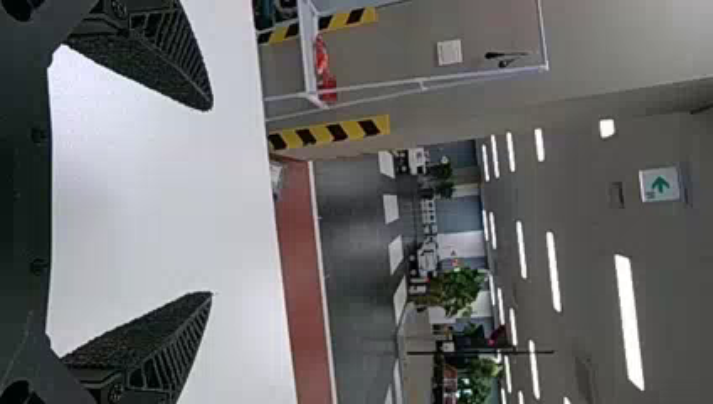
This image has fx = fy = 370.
In this image, the depth of the point at (x=110, y=140) is roughly twenty-seven centimetres.
The depth of the point at (x=631, y=71) is one hundred seventy-two centimetres.
Between the point at (x=412, y=382) and the point at (x=594, y=73), the one lying at greater depth is the point at (x=412, y=382).
Between the point at (x=345, y=73) and the point at (x=86, y=327), the nearer to the camera turns out to be the point at (x=86, y=327).
In this image, the depth of the point at (x=110, y=172) is roughly twenty-seven centimetres.
The point at (x=110, y=172) lies at a distance from the point at (x=594, y=73) of about two hundred ten centimetres.
